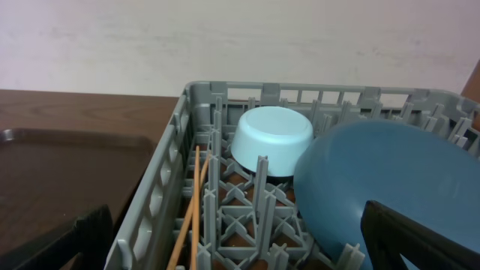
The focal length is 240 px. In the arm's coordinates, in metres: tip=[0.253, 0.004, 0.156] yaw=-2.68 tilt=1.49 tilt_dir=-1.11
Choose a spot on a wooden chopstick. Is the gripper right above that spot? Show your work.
Wooden chopstick: pixel (184, 229)
Going straight down, the gripper lands: below the picture
Gap right in the picture: about -0.055 m
Gap up in the picture: about 0.110 m
Picture right, in the arm's axes = (cos(yaw), sin(yaw)) = (cos(-2.68), sin(-2.68)) = (-0.895, -0.445)
Picture up, in the arm's axes = (-sin(yaw), cos(yaw)) = (0.445, -0.895)
Move = gap right * picture right + gap up * picture up = -0.055 * (-0.895, -0.445) + 0.110 * (0.445, -0.895) = (0.098, -0.074) m
New position = tip + move = (0.253, 0.004) + (0.098, -0.074) = (0.351, -0.070) m
Distance to move = sqrt(0.098^2 + (-0.074)^2) = 0.123 m
Lined up (within 0.02 m)? 0.123 >= 0.02, so no
